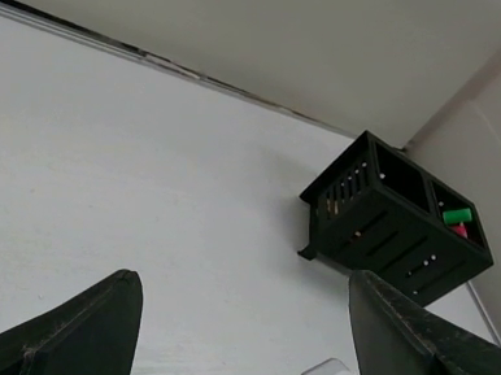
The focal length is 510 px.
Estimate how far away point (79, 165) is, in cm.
47.5
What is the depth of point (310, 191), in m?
0.650
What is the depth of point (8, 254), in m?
0.383
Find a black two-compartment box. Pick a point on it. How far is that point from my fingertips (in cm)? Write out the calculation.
Where the fingertips would meet: pixel (243, 280), depth ≈ 14.9 cm
Black two-compartment box: pixel (379, 205), depth ≈ 53.0 cm
Ahead = object depth − fingertip depth = 53.0 − 14.9 = 38.1 cm
Right of the fingertips ≈ 12.7 cm
Down from the fingertips ≈ -3.7 cm
Straight-line distance = √(ahead² + right² + down²) = √(38.1² + 12.7² + (-3.7)²) = 40.3 cm
